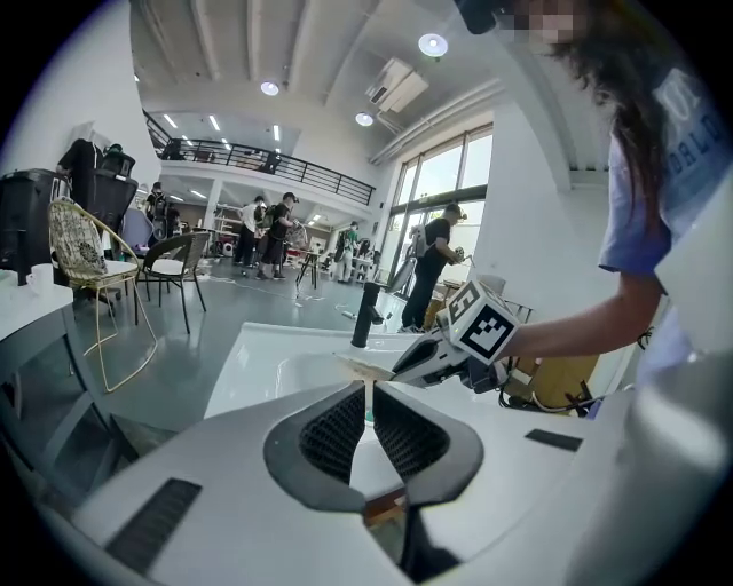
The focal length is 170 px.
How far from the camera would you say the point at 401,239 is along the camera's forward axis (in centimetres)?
452.7

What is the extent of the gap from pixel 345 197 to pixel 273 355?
5942 millimetres

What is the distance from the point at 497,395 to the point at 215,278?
3268 millimetres

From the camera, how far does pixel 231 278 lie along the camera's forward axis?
238.5cm

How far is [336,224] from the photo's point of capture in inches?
231.39

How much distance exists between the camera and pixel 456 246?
3.112 m

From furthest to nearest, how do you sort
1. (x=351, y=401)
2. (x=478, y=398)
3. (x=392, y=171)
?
(x=392, y=171)
(x=478, y=398)
(x=351, y=401)

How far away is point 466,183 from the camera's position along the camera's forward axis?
9.583 ft

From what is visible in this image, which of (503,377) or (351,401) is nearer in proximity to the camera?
(351,401)

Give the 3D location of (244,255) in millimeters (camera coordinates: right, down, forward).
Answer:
(-2921, -936, 3476)

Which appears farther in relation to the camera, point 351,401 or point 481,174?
point 481,174

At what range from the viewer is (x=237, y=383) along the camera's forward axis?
0.724 ft

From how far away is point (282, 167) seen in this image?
4320 mm

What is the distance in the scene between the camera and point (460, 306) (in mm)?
209

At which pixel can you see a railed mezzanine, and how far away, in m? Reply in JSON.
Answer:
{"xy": [259, 165], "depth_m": 3.994}

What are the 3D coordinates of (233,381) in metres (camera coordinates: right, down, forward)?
(-0.221, 0.139, 0.220)

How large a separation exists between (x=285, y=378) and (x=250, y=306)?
183.5 cm

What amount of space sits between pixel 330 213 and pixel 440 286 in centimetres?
473.0
